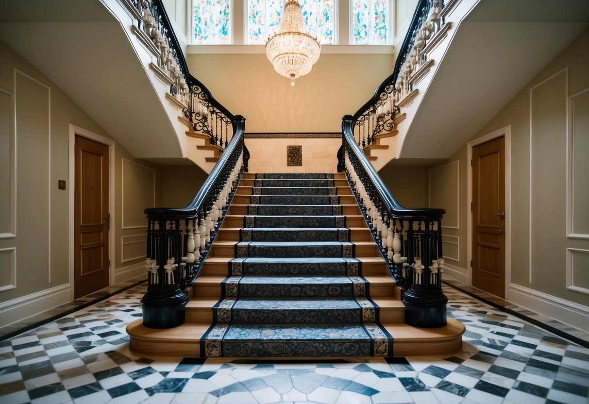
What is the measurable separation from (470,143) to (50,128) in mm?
5371

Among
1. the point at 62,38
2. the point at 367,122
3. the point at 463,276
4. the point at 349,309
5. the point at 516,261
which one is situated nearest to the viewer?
the point at 349,309

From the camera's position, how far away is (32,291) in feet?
10.0

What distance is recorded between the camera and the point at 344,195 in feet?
14.9

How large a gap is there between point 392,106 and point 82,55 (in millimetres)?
4166

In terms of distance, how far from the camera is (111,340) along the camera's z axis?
2.47m

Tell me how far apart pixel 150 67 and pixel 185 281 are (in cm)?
258

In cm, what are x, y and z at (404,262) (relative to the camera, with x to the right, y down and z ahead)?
(96, 53, 264)

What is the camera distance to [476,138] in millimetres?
4289

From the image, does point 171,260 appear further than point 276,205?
No

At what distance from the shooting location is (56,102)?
338 centimetres

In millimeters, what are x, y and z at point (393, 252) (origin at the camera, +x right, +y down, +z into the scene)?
(939, 484, 2877)

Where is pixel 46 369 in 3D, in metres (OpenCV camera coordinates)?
(-1.64, 1.10, 1.99)

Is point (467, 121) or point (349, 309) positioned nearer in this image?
point (349, 309)

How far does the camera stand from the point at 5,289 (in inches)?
108

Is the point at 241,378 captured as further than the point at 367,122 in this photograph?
No

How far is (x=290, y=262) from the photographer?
9.78 feet

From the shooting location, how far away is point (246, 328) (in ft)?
7.61

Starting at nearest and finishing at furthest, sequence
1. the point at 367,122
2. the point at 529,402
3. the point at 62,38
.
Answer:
the point at 529,402 → the point at 62,38 → the point at 367,122

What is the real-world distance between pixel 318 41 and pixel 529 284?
14.7 ft

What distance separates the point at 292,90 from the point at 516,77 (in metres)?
4.36

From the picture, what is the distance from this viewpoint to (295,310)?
7.91 ft

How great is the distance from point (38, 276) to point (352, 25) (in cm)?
731
